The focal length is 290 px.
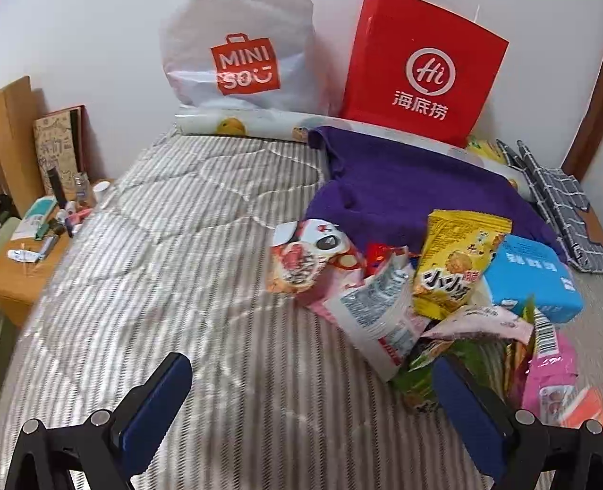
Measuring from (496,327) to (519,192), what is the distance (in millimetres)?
448

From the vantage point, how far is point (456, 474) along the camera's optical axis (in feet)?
0.394

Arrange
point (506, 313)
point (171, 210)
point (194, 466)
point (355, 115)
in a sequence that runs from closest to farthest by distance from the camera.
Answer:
point (194, 466), point (506, 313), point (171, 210), point (355, 115)

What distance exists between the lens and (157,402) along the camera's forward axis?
0.246 ft

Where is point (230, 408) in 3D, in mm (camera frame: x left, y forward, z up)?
(42, 143, -92)

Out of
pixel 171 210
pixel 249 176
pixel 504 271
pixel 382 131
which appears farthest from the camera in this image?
pixel 382 131

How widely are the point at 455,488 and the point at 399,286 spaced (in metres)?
0.143

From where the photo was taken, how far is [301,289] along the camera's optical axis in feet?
0.561

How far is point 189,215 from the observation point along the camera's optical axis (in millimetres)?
261

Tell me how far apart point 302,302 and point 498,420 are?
0.498 feet

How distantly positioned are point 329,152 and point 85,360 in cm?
32.3

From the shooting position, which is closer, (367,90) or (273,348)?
(273,348)

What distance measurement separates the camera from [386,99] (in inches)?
16.25

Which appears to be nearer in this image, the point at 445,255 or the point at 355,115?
the point at 445,255

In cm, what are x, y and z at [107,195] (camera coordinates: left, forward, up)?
(21.8, 27.1, 6.1)

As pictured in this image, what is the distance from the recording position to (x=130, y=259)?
0.696ft

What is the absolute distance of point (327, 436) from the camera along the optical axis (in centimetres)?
13.8

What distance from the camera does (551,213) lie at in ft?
1.231

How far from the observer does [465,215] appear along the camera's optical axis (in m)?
0.181

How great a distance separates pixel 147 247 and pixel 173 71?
0.299 m

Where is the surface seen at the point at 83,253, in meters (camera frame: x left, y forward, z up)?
(0.196, 0.207, -0.002)

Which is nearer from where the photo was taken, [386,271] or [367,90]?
[386,271]

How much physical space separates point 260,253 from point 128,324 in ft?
0.392
